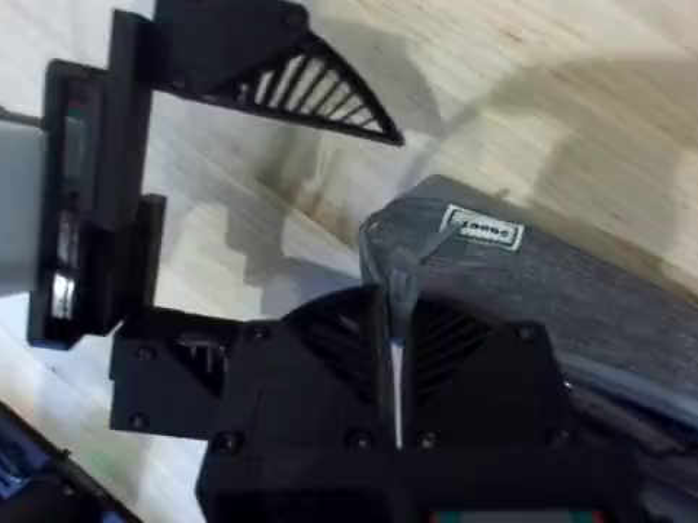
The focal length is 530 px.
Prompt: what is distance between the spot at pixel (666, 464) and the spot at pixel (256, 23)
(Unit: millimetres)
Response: Roughly 250 millimetres.

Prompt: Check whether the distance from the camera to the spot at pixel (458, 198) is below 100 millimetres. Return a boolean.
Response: False

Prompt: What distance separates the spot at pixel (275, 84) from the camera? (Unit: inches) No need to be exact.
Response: Roughly 8 inches.

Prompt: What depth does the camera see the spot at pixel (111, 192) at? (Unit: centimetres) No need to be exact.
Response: Roughly 19 centimetres.

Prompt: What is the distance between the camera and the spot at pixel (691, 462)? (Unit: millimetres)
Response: Roughly 229 millimetres.

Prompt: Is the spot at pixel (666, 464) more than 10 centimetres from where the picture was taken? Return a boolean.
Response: True

